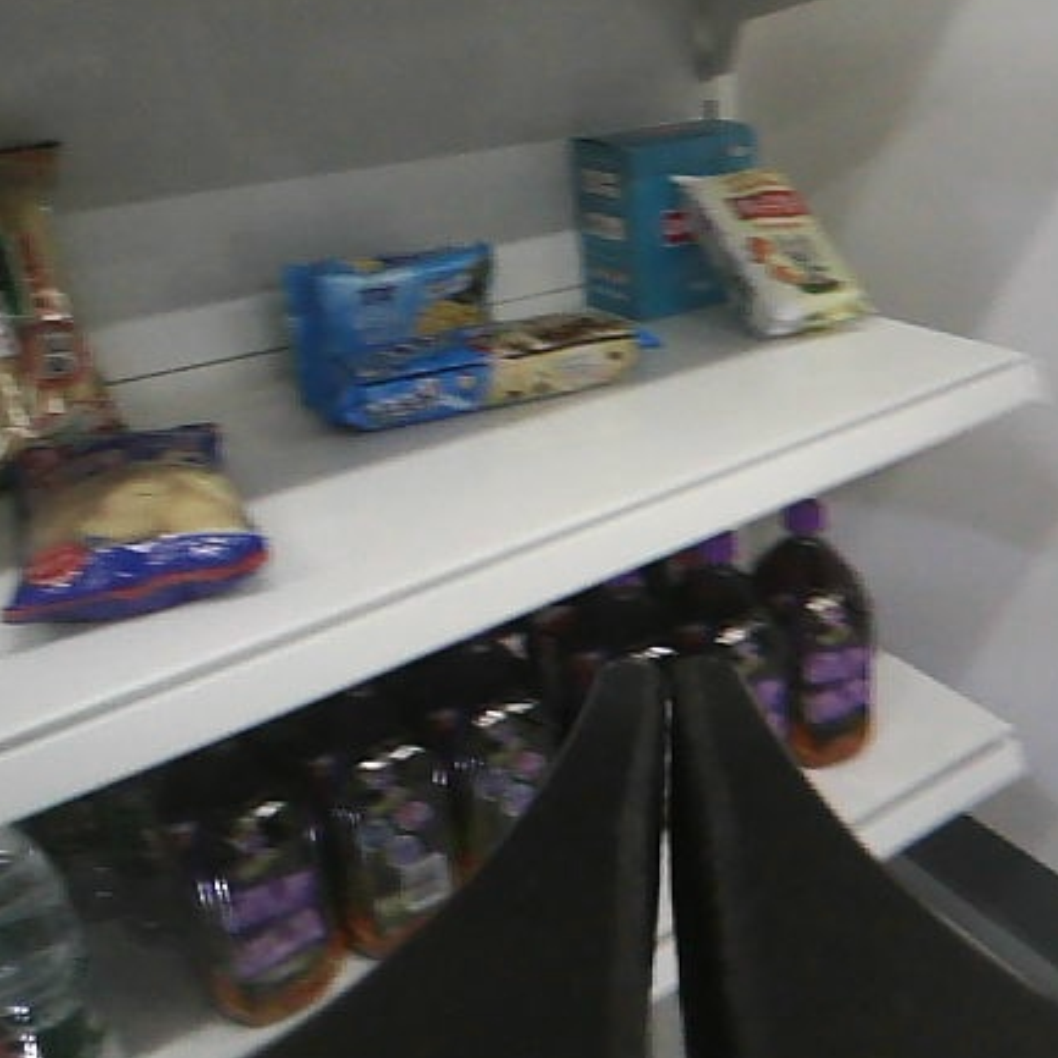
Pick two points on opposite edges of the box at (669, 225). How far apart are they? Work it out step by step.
Physical size ≈ 15.2 cm
Opposite edges: (661, 128), (676, 311)
Size in the image = √((676 - 661)² + (311 - 128)²) = 184 px
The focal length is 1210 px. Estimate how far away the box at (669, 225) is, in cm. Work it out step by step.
Depth = focal length · physical size / size in the image = 1210 · 15.2 / 184 = 100.0 cm
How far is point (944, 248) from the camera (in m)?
1.105
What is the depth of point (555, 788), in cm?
9.2
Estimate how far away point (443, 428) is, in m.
0.777
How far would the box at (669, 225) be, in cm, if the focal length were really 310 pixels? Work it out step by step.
Depth = focal length · physical size / size in the image = 310 · 15.2 / 184 = 25.6 cm
